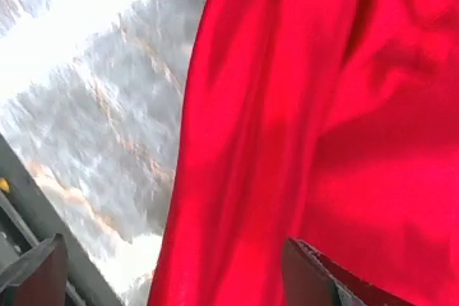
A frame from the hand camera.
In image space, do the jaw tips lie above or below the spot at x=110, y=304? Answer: above
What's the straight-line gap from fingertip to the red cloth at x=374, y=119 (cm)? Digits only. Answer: 10.3
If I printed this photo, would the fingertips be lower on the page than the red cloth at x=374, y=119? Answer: yes
